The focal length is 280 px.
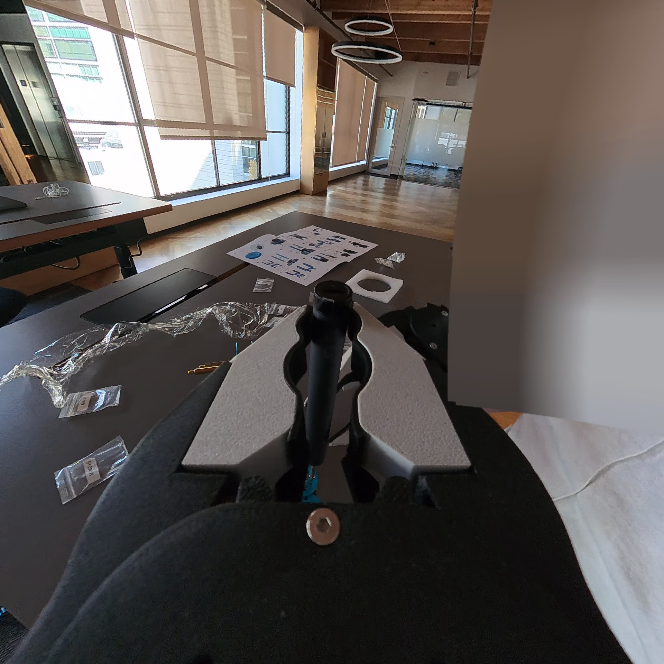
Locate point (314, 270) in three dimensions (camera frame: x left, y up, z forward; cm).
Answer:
(4.6, 16.4, 74.5)

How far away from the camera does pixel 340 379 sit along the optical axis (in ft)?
0.684

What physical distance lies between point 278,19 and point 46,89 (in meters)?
4.286

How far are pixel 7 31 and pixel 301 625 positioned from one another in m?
3.500

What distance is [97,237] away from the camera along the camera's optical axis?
3.938 ft

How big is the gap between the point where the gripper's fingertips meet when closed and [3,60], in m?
3.397

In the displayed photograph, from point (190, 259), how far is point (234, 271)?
0.417ft

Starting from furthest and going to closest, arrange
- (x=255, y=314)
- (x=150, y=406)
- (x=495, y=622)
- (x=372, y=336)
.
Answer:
1. (x=255, y=314)
2. (x=150, y=406)
3. (x=372, y=336)
4. (x=495, y=622)

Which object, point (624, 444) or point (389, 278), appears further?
point (389, 278)

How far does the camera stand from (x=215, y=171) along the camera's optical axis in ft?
14.783

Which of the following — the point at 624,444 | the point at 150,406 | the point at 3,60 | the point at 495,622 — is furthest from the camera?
the point at 3,60

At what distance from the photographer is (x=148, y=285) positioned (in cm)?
60.8

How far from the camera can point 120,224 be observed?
4.118 ft

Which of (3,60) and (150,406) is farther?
(3,60)

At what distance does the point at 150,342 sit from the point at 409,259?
74.2 cm

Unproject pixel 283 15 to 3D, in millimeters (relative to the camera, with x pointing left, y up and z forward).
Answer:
(785, 5146, 4533)

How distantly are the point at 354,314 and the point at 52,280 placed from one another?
3.275 metres

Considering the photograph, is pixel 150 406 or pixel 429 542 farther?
pixel 150 406

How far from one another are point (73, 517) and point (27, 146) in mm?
3276

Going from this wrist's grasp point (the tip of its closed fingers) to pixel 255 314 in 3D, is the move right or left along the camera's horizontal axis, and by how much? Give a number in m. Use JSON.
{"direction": "left", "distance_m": 0.151}

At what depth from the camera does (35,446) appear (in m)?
0.310

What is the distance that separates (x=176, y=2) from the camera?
3.144m

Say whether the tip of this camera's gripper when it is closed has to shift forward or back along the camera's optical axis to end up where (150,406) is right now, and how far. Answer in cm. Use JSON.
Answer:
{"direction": "forward", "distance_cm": 21.2}

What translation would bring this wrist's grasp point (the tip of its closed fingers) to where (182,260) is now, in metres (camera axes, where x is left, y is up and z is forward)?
(0.391, 0.173, 0.575)

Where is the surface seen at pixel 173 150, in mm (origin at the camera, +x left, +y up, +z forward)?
(2137, 2439, 3746)

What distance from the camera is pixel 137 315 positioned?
522mm

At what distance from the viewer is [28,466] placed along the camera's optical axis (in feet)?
0.961
